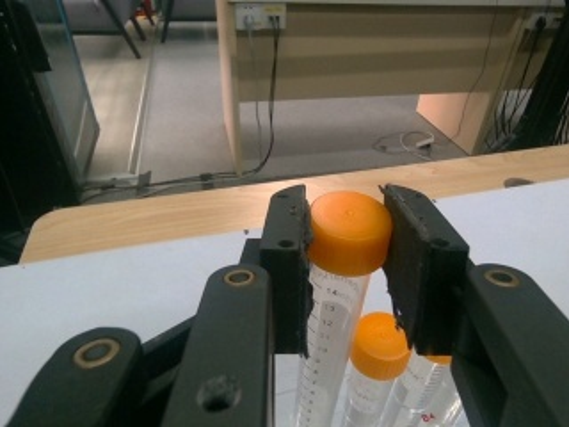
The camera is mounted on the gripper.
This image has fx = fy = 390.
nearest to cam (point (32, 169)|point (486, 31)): point (32, 169)
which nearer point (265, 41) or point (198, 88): point (265, 41)
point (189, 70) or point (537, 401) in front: point (537, 401)
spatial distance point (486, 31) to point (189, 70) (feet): 6.7
